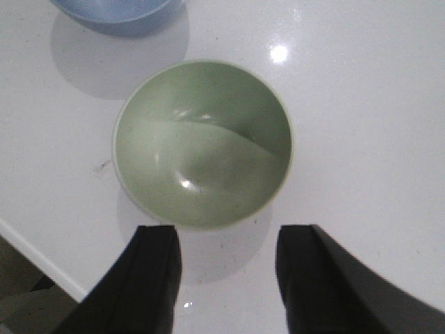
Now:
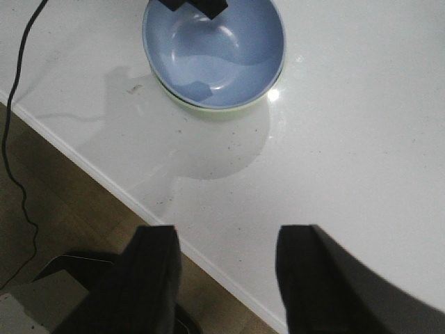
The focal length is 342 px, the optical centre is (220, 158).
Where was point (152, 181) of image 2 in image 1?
hidden
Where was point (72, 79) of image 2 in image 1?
[23, 153]
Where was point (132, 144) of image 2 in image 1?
[100, 241]
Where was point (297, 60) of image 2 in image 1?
[304, 118]
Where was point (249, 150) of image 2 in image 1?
[244, 246]
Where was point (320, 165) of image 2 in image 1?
hidden
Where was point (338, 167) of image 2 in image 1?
hidden
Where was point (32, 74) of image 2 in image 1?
out of view
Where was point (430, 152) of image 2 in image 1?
out of view
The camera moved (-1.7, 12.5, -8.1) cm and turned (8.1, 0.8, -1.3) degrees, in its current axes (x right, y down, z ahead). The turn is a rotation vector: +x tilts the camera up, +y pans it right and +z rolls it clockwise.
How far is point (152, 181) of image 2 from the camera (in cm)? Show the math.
In image 1: hidden, so can't triangulate
Estimated depth ≈ 34.8 cm
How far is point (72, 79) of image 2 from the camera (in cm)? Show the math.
In image 1: (23, 153)
Lens distortion: small
With the camera's turn undone = (23, 153) rotated by (-8.1, -0.8, 1.3) degrees = (15, 197)
Parallax in y = 197 − 79 = 118 px
Pixels from centre = 197 − 158 = 39 px
Depth = (focal length × move down − pixels from centre × move ahead) ÷ parallax = (342 × 12.5 − 39 × (-8.1)) ÷ 118 = (4275 − (-315.9)) ÷ 118 = 4590.9 ÷ 118 = 38.9 cm
